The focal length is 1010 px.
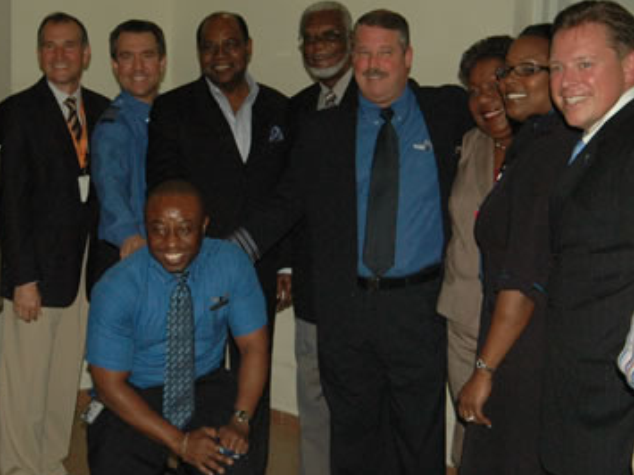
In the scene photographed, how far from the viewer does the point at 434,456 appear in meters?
3.24

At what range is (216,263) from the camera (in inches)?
124

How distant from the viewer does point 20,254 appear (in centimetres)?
363

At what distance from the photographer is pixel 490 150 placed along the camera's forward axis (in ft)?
10.2

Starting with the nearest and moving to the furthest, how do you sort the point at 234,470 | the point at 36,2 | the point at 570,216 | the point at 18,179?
the point at 570,216 < the point at 234,470 < the point at 18,179 < the point at 36,2

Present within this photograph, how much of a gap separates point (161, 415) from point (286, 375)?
1929mm

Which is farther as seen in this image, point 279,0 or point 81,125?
point 279,0

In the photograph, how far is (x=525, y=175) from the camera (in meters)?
2.57

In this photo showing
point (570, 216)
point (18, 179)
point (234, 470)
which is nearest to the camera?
point (570, 216)

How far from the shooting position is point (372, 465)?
3.32 meters

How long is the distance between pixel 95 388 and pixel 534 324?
1364mm

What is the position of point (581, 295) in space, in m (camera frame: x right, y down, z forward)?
(0.57, 0.13, 2.24)

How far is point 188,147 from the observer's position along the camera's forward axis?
11.9 feet

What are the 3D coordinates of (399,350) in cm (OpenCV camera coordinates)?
(26, 36, 317)

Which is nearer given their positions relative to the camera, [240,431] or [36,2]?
[240,431]

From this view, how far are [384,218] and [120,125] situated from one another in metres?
1.12

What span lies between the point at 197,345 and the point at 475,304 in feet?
2.86

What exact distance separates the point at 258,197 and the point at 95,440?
1.05 m

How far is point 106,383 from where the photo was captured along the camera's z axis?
301 centimetres

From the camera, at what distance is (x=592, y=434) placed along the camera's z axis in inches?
87.9

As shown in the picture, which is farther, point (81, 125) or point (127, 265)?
point (81, 125)

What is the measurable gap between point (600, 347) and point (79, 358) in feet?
7.70

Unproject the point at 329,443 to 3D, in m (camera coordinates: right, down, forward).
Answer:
(0.05, 0.75, 3.66)
